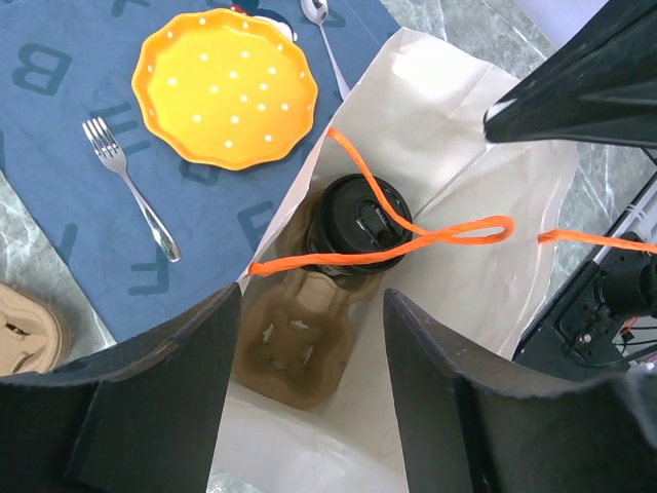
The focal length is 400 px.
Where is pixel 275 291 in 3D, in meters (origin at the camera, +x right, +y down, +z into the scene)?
(-0.049, 0.040, 0.387)

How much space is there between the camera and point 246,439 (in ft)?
0.512

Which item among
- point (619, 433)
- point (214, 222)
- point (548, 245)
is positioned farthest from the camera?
point (214, 222)

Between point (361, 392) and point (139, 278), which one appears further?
point (139, 278)

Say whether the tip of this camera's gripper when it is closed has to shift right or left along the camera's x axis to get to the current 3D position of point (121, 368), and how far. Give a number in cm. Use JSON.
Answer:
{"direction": "left", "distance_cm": 3.2}

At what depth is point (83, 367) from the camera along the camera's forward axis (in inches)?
2.92

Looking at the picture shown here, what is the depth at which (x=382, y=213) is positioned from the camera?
0.336 meters

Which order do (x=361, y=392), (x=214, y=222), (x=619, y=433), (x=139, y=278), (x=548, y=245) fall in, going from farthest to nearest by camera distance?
(x=214, y=222)
(x=139, y=278)
(x=361, y=392)
(x=548, y=245)
(x=619, y=433)

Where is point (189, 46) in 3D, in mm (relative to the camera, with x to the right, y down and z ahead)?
(-156, -230, 452)

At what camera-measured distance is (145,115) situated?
1.345 feet

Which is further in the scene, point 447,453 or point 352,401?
point 352,401

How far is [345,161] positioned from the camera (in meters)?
0.342

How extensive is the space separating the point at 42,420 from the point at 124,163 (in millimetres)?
417

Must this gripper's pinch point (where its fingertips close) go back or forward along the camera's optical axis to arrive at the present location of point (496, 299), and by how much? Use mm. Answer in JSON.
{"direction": "forward", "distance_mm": 74}

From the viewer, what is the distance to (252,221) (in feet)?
1.427

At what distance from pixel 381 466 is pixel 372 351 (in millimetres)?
174

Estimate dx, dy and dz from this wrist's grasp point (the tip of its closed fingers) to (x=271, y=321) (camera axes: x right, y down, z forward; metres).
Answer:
(-0.050, 0.056, 0.258)

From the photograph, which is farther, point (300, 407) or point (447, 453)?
point (300, 407)

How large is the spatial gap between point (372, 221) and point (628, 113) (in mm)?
196

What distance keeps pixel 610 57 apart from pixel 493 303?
130 millimetres

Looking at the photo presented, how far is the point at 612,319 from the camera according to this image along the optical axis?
1.686 ft

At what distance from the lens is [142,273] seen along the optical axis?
39.3 cm

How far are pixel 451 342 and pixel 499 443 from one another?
0.130 feet

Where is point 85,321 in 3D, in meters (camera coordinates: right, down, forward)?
(-0.229, 0.069, 0.377)

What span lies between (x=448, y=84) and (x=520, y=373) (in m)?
0.193

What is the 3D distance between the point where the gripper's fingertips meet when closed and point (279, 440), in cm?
6.5

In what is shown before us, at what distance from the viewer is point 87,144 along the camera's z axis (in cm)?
40.7
